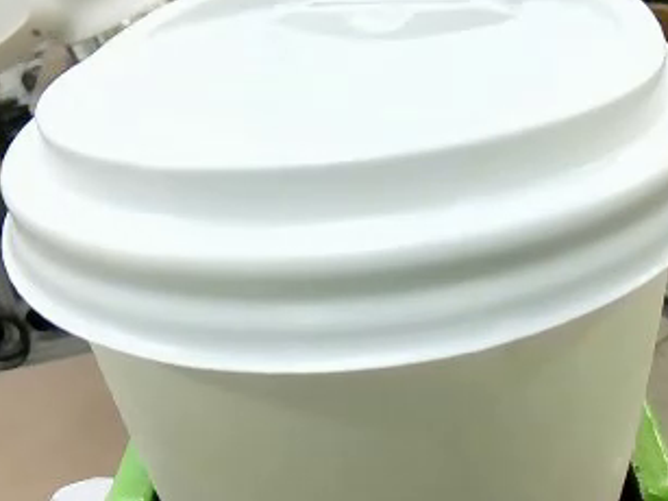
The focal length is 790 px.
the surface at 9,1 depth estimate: 18.0 inches
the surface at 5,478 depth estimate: 31.1 inches
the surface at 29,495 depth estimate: 30.0 inches
